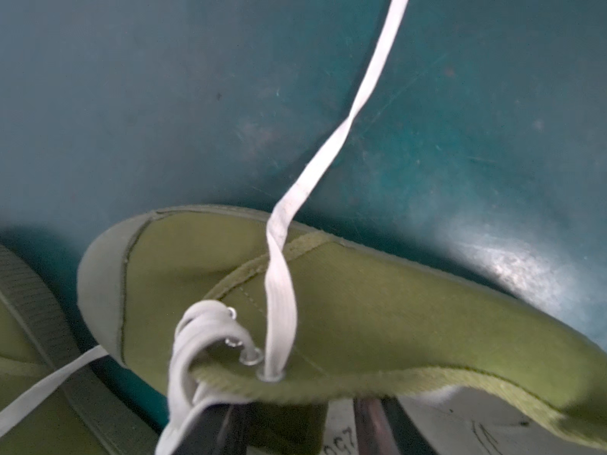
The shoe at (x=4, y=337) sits 202 mm from the gripper's fingertips.
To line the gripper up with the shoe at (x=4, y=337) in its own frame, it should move 189 mm to the left and 46 mm down.
